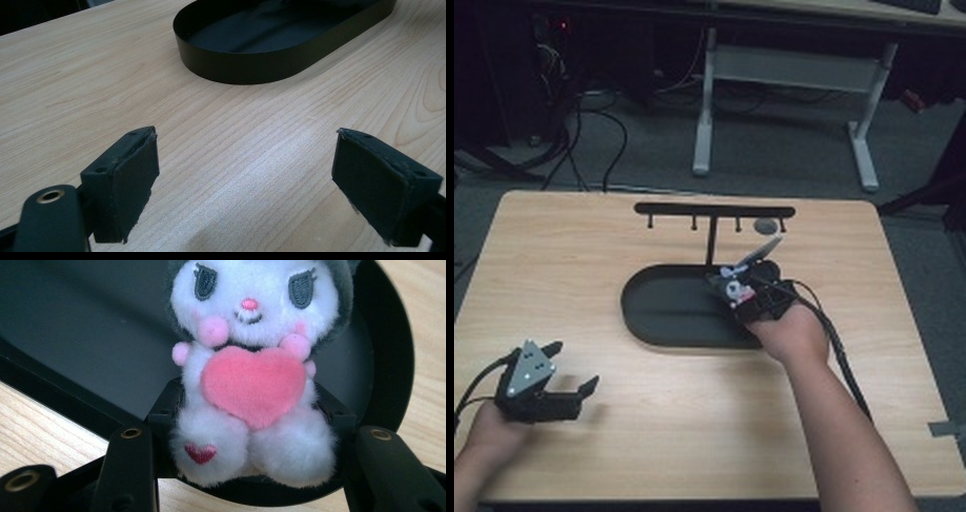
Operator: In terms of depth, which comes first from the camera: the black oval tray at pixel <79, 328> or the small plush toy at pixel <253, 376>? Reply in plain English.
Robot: Looking at the black oval tray at pixel <79, 328> and the small plush toy at pixel <253, 376>, the camera sits closer to the small plush toy.
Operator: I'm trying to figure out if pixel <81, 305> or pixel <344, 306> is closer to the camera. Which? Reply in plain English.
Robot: Between pixel <81, 305> and pixel <344, 306>, the lens is nearest to pixel <344, 306>.
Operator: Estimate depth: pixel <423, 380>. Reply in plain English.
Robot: The depth of pixel <423, 380> is 149 millimeters.
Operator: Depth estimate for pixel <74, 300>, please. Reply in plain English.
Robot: The z-distance from the camera to pixel <74, 300> is 144 millimeters.
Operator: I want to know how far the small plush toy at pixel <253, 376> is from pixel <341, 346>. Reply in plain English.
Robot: Between the small plush toy at pixel <253, 376> and pixel <341, 346>, the distance is 114 millimeters.
